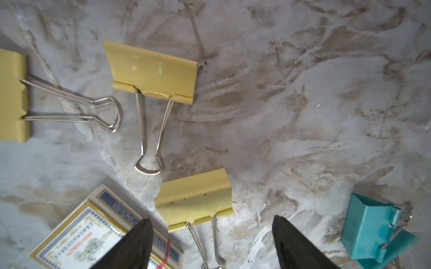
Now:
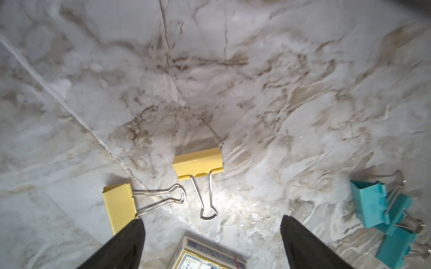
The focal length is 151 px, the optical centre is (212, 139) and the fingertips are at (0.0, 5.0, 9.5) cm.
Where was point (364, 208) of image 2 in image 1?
[360, 232]
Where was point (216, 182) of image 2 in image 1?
[177, 121]
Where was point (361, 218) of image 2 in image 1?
[346, 245]
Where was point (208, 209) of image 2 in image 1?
[151, 158]
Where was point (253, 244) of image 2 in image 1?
[200, 230]
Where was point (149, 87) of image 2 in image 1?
out of view
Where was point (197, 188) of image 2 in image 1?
[143, 119]
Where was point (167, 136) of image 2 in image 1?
[118, 4]
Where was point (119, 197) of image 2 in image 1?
out of view
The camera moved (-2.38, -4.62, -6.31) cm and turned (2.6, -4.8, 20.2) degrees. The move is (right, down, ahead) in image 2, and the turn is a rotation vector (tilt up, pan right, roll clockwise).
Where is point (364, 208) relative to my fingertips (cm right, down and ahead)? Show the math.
Same point in image 1: (360, 232)
Lens distortion: small
Without the rotation = (360, 232) rotated by (-2.6, 4.8, -20.2) degrees = (419, 185)
Shift in x = 419 - 364 = 55 px
Pixels from centre = 419 - 212 = 207 px
Depth = (focal length × move right - pixels from centre × move ahead) / shift = (151 × (-2.38) - 207 × (-6.31)) / 55 = (-359.38 - (-1306.17)) / 55 = 946.79 / 55 = 17.2 cm
Right of the camera ≈ 17.4 cm
Down from the camera ≈ 7.4 cm
From the fingertips = (right, down, depth) - fingertips = (17.4, 7.4, 17.2) - (0.0, 5.0, 9.5) = (17.4, 2.4, 7.7) cm
If I closed now, would that point be between the fingertips? no
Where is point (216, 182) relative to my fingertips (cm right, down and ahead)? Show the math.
Same point in image 1: (177, 121)
Lens distortion: small, but non-square pixels can throw off triangulation
Estimated depth ≈ 17.6 cm
Right of the camera ≈ 0.5 cm
Down from the camera ≈ 4.6 cm
From the fingertips = (right, down, depth) - fingertips = (0.5, 4.6, 17.6) - (0.0, 5.0, 9.5) = (0.5, -0.4, 8.1) cm
If I closed now, would that point be between the fingertips? no
